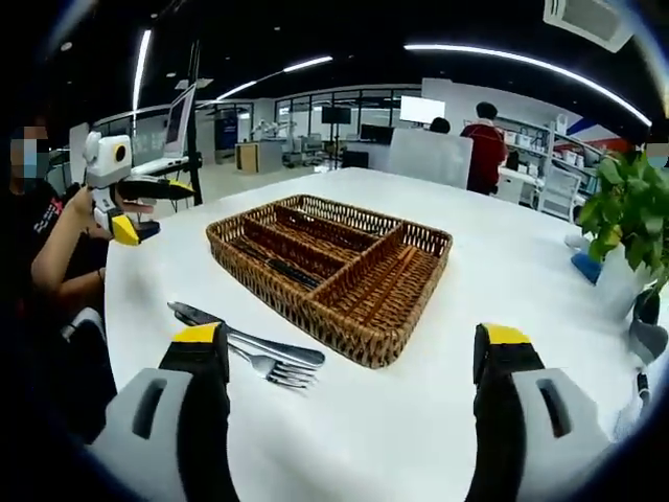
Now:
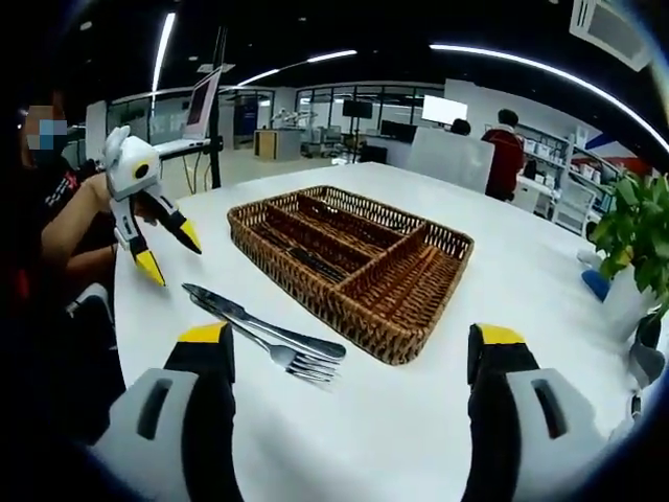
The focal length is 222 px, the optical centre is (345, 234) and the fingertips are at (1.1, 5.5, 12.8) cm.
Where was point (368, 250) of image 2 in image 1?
[345, 255]
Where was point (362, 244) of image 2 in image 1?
[339, 250]
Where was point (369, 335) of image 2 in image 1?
[345, 340]
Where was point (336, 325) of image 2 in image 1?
[313, 332]
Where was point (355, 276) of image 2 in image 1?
[329, 282]
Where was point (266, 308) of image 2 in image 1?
[246, 320]
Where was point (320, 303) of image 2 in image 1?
[296, 312]
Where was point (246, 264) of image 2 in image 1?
[226, 278]
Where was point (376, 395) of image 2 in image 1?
[357, 399]
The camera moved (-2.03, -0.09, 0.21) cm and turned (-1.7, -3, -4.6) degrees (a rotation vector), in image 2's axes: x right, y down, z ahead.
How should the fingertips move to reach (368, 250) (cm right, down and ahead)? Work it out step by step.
Same point in image 1: (345, 255)
Lens distortion: small
Without the rotation = (345, 255) rotated by (1.7, 3, 4.6) degrees = (355, 249)
Parallax in x = 355 − 368 = -13 px
Pixels from centre = 355 − 345 = 10 px
Depth = (focal length × move right − pixels from centre × move ahead) ÷ parallax = (222 × (-2.03) − 10 × 0.21) ÷ (-13) = (-450.66 − 2.1) ÷ (-13) = -452.76 ÷ (-13) = 34.8 cm
Right of the camera = (x − centre x) × depth ÷ focal length = (368 − 345) × 34.8 ÷ 222 = 3.6 cm
Down from the camera = (y − centre y) × depth ÷ focal length = (250 − 234) × 34.8 ÷ 222 = 2.5 cm
Offset = (right, down, depth) − fingertips = (3.6, 2.5, 34.8) − (1.1, 5.5, 12.8) = (2.5, -3.0, 22.0) cm
Between the fingers? no
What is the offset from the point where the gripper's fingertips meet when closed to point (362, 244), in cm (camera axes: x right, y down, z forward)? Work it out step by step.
Same point in image 1: (339, 250)
Lens distortion: small
Without the rotation = (339, 250) rotated by (1.7, 3, 4.6) degrees = (350, 243)
Parallax in x = 350 − 362 = -12 px
Pixels from centre = 350 − 345 = 5 px
Depth = (focal length × move right − pixels from centre × move ahead) ÷ parallax = (222 × (-2.03) − 5 × 0.21) ÷ (-12) = (-450.66 − 1.05) ÷ (-12) = -451.71 ÷ (-12) = 37.6 cm
Right of the camera = (x − centre x) × depth ÷ focal length = (362 − 345) × 37.6 ÷ 222 = 2.9 cm
Down from the camera = (y − centre y) × depth ÷ focal length = (244 − 234) × 37.6 ÷ 222 = 1.7 cm
Offset = (right, down, depth) − fingertips = (2.9, 1.7, 37.6) − (1.1, 5.5, 12.8) = (1.8, -3.8, 24.8) cm
Between the fingers? no
